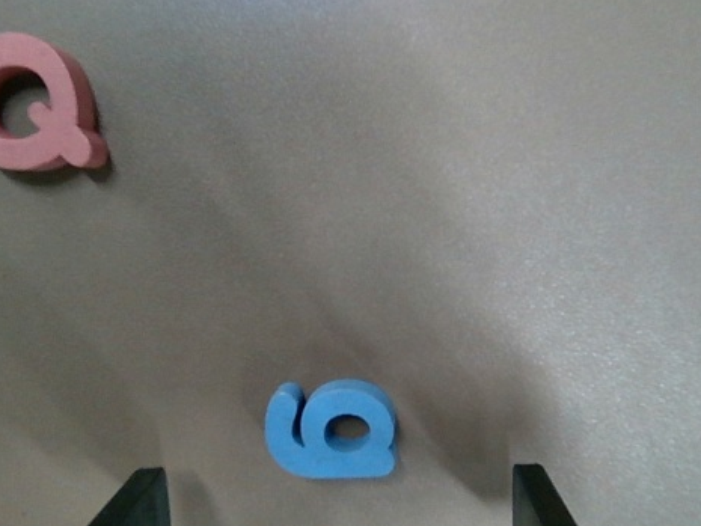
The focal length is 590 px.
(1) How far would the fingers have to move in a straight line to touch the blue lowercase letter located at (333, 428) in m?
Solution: 0.020 m.
